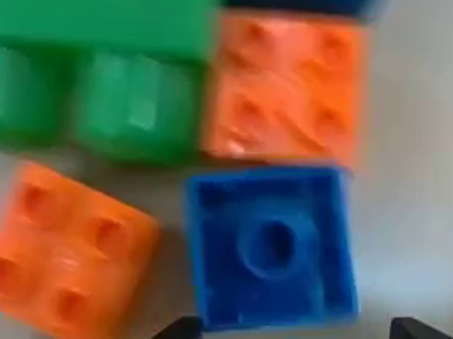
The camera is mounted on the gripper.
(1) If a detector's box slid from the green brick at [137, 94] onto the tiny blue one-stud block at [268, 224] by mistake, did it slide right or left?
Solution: right
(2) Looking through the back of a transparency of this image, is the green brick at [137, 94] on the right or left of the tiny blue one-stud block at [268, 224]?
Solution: right
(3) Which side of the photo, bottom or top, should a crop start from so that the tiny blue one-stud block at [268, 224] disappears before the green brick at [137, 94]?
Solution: bottom
